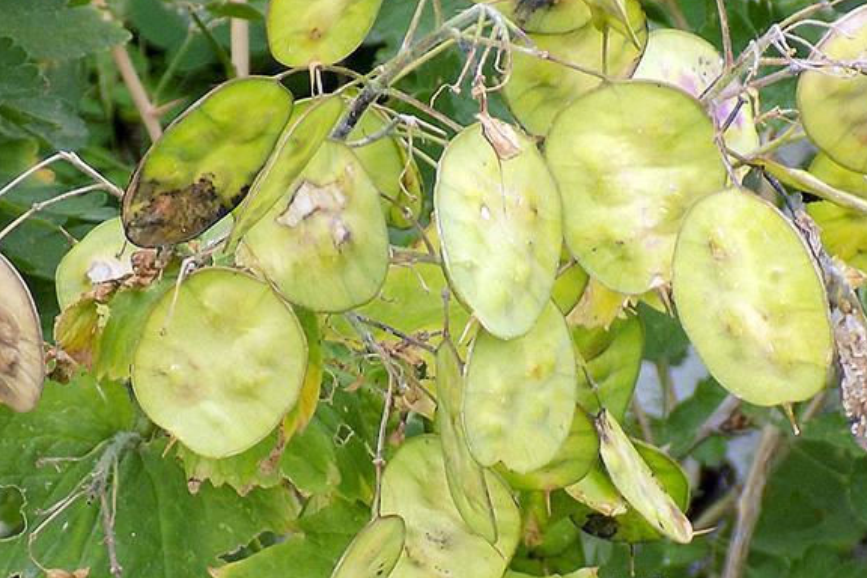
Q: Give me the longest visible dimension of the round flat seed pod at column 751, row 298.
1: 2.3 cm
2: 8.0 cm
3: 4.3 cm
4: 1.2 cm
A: 3
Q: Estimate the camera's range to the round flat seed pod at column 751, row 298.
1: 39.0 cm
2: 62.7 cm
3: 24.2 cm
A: 1
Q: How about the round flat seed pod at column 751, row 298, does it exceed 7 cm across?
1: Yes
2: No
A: 2
